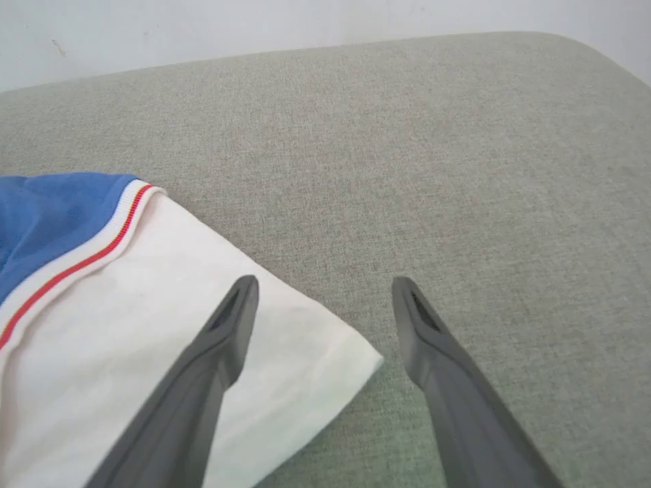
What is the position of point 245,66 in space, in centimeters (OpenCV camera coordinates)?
(-6.9, -15.4, 29.8)

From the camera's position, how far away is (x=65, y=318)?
0.13 meters

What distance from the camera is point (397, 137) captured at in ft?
0.68

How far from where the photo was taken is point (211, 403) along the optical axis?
2.79 inches

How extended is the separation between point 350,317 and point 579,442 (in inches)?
3.53

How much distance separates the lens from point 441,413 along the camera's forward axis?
0.225 ft

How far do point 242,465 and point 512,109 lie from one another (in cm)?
25.3

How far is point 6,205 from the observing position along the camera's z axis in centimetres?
14.6

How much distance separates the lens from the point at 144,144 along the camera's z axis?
21.3cm

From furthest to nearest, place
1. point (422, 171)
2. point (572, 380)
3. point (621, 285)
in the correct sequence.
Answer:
point (422, 171) > point (621, 285) > point (572, 380)

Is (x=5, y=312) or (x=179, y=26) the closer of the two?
(x=5, y=312)

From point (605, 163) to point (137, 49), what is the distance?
48.6cm

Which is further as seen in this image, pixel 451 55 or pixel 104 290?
pixel 451 55

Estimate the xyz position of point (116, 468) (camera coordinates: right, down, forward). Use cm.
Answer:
(-3.4, 3.7, 5.1)

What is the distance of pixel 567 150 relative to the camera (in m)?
0.19

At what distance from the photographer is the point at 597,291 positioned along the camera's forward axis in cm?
13.4

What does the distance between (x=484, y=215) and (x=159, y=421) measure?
0.16m

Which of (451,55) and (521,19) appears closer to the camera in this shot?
(451,55)

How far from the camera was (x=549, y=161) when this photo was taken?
7.37 inches

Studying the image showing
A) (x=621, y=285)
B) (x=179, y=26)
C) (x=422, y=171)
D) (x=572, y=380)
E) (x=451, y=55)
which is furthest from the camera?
(x=179, y=26)

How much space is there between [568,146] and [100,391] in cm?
26.4

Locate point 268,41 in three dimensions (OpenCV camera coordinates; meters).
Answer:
(-0.069, -0.247, 0.419)

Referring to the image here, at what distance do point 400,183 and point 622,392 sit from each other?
0.421 feet
